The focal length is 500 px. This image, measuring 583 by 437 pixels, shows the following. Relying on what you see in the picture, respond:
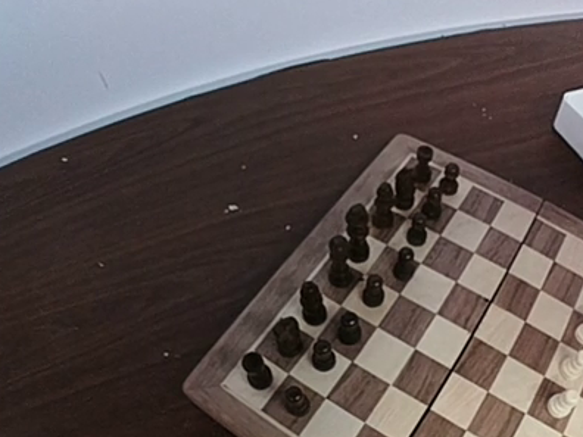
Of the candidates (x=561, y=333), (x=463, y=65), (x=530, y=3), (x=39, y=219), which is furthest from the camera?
(x=530, y=3)

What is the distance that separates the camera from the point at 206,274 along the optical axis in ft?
1.301

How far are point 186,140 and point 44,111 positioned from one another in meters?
0.185

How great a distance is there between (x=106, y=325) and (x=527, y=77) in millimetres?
513

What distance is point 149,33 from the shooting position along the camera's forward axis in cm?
49.9

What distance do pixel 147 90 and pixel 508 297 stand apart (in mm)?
444

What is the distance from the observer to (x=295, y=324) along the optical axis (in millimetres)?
301

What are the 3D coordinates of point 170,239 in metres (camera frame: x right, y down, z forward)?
(-0.105, 0.017, 0.422)

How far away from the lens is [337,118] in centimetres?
49.4

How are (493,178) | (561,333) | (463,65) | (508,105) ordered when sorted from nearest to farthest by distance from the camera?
1. (561,333)
2. (493,178)
3. (508,105)
4. (463,65)

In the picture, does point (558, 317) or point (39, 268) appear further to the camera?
point (39, 268)

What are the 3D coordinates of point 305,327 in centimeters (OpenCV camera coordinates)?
(0.9, 7.4, 33.4)

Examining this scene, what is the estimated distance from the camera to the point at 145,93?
552 millimetres

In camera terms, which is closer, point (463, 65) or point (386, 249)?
point (386, 249)

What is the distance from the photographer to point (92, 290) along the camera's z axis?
399 mm

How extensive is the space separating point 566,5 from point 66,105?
2.276 feet

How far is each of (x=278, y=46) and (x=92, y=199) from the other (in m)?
0.274

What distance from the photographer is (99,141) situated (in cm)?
51.2

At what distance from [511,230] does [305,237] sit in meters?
0.168

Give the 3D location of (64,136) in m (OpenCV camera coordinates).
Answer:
(-0.263, -0.097, 0.531)

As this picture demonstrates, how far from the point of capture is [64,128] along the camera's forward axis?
54.3cm

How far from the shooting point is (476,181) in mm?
396

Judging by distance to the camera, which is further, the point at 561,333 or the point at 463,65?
the point at 463,65
